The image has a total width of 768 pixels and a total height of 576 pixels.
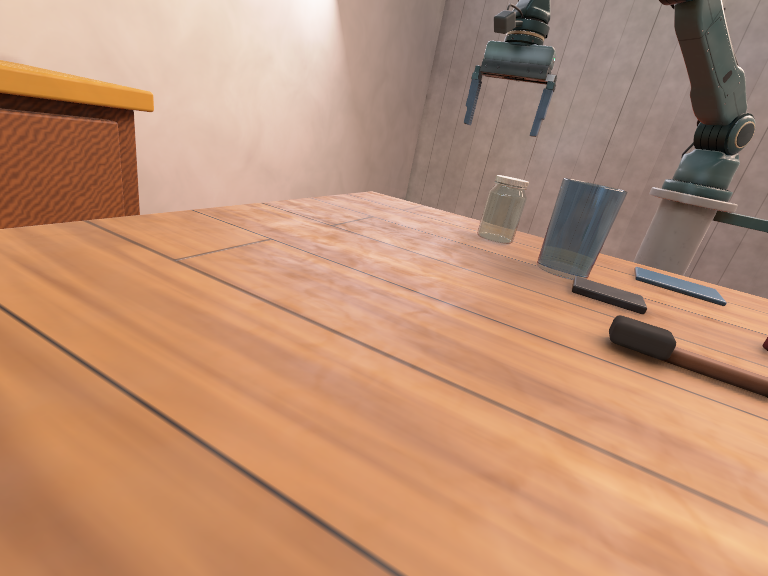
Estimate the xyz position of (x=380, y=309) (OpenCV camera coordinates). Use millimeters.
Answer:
(-3, 19, 346)

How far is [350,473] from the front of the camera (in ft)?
0.59

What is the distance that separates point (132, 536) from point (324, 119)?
11.266ft

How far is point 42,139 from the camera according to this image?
39.87 inches

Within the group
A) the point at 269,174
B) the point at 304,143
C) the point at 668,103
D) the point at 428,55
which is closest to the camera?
the point at 269,174

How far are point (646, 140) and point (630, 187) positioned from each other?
46.8 cm

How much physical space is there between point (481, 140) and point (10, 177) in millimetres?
4463

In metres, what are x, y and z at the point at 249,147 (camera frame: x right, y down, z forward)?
(-0.912, -0.953, 2.608)

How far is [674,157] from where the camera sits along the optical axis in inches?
151.08

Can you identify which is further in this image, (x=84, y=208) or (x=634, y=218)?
(x=634, y=218)

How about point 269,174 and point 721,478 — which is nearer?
point 721,478

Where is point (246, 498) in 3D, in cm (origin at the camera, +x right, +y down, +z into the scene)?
(-5.7, 8.7, 15.8)

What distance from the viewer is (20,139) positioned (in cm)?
97.4

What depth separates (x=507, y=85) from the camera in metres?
4.34

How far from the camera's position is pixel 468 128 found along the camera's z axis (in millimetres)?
4645

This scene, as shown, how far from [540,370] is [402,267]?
21.3 cm

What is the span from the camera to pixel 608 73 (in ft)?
12.79

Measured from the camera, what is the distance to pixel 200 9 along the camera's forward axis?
2.02 m

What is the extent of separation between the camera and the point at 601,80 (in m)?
3.94

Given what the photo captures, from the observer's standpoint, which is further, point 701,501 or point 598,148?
point 598,148

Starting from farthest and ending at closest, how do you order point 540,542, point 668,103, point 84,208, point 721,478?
point 668,103
point 84,208
point 721,478
point 540,542

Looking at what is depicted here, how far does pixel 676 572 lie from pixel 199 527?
0.20 meters

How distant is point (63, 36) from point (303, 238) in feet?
6.19
